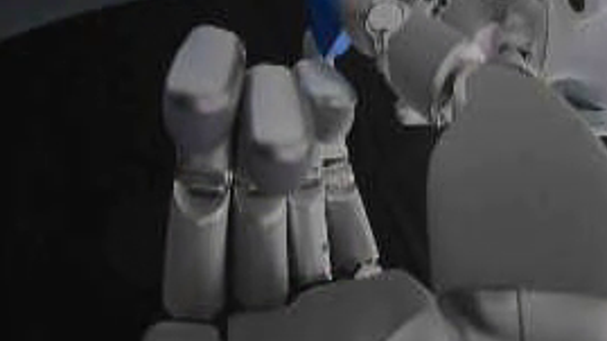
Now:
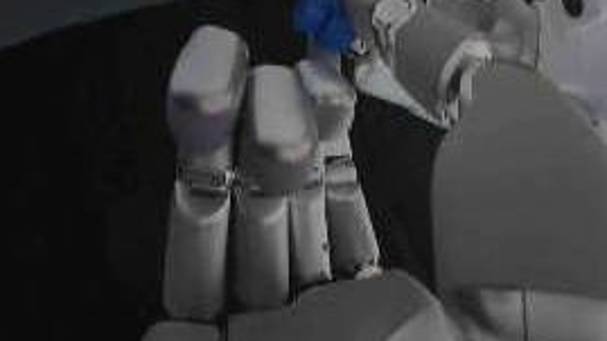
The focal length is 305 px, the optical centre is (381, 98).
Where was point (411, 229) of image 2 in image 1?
[422, 221]
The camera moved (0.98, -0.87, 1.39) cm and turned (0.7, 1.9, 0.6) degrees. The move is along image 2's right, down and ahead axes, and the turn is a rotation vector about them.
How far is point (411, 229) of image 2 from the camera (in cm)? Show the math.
Match in image 1: (422, 221)
Lens distortion: too large to triangulate
Estimated depth ≈ 110.0 cm
